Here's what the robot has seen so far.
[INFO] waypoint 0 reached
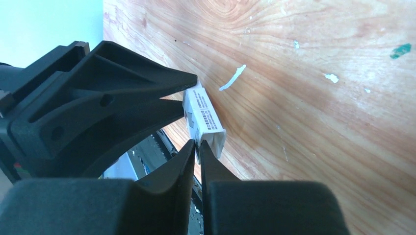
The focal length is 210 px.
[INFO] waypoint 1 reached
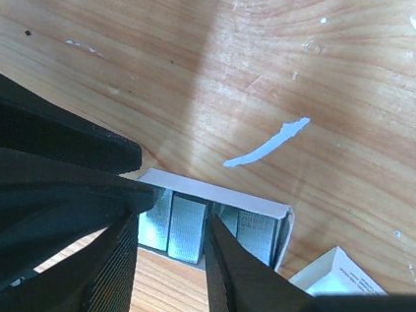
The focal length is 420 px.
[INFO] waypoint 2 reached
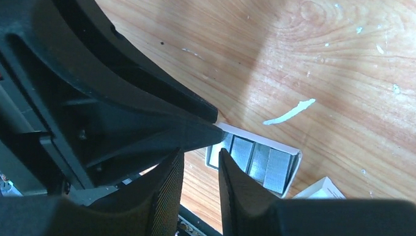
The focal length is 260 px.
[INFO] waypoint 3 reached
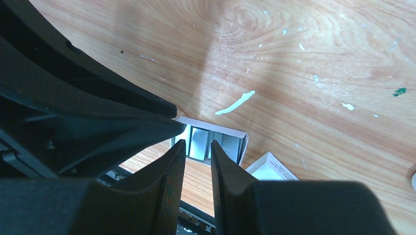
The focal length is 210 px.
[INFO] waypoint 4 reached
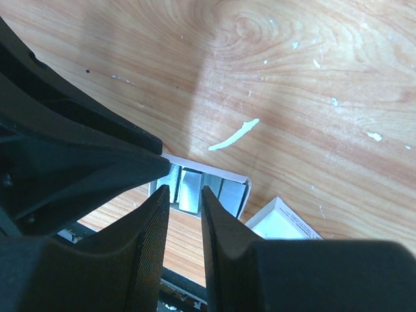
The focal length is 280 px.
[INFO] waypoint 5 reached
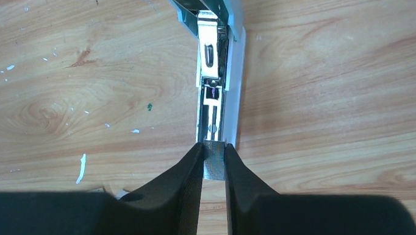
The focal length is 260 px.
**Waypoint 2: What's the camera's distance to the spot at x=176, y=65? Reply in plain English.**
The distance between the lens and the spot at x=176, y=65 is 18.9 centimeters.

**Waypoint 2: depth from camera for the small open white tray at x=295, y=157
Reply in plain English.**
Looking through the camera, the small open white tray at x=295, y=157 is about 14.8 centimeters away.

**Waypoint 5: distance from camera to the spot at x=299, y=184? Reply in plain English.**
From the lens, the spot at x=299, y=184 is about 19.2 centimeters away.

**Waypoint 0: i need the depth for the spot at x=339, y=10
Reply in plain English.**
The estimated depth of the spot at x=339, y=10 from the camera is 9.3 centimeters.

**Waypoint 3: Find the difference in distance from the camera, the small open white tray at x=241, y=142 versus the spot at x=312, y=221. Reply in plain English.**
How much farther the small open white tray at x=241, y=142 is than the spot at x=312, y=221 from the camera: 11.7 centimeters.

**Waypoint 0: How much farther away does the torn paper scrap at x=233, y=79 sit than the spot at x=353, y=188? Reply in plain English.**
Compared with the spot at x=353, y=188, the torn paper scrap at x=233, y=79 is farther from the lens by 6.1 centimeters.

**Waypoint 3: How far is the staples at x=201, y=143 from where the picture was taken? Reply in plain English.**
Measured from the camera, the staples at x=201, y=143 is 15.6 centimeters away.

